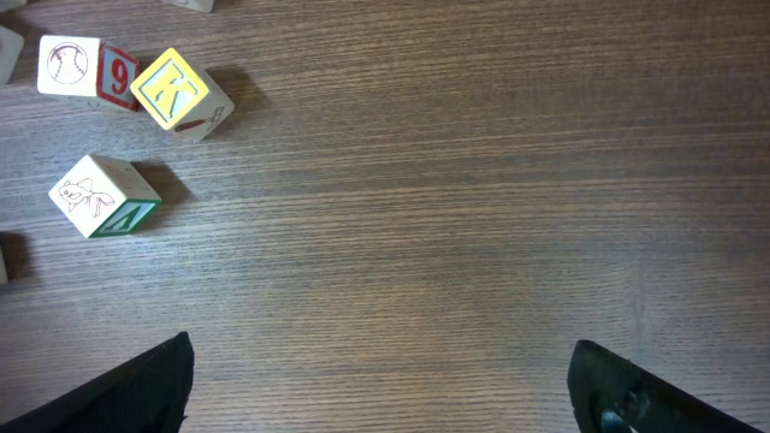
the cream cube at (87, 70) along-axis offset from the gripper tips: 5.1 in.
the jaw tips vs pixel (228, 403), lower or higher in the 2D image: Higher.
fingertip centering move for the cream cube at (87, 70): Left: 5.7 in, then up: 2.3 in.
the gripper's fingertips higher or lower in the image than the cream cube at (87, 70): Lower.
